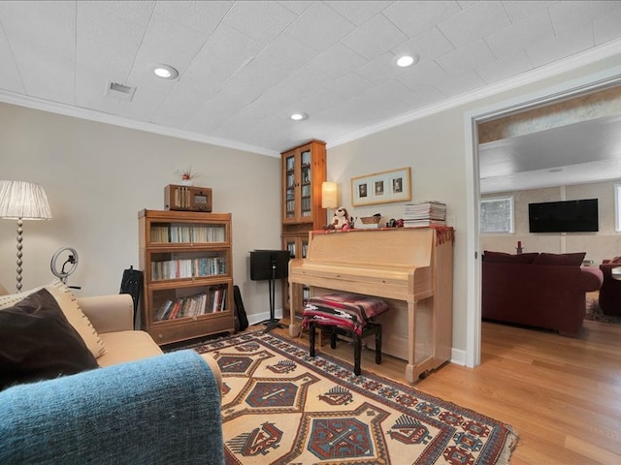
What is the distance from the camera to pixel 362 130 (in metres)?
3.32

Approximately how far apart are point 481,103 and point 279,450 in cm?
284

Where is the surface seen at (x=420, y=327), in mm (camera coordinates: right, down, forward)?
(924, 802, 2496)

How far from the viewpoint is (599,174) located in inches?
225

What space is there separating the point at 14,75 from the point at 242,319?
2.87 metres

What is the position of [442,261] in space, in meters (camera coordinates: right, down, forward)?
(1.11, 0.24, 2.49)

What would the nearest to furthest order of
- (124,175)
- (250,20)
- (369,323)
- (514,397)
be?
(250,20) → (514,397) → (369,323) → (124,175)

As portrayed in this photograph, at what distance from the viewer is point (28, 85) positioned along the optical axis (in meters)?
2.31

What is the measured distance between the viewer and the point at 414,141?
9.52 ft

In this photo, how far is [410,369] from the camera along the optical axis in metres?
2.18

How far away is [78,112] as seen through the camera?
2.74 m

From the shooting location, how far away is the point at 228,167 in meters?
3.70

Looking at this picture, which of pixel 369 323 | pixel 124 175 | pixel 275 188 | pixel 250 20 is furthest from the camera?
pixel 275 188

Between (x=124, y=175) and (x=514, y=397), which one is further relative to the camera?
(x=124, y=175)

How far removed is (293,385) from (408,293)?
3.51 ft

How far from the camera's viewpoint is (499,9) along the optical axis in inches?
62.6

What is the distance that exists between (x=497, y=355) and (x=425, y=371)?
88 centimetres

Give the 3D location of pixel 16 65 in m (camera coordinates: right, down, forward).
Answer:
(-2.02, -1.15, 2.05)

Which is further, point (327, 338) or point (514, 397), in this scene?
point (327, 338)

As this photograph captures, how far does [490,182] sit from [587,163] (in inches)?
64.6

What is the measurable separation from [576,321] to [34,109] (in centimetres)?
556

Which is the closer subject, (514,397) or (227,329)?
(514,397)

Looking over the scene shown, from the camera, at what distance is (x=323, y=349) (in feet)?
9.47
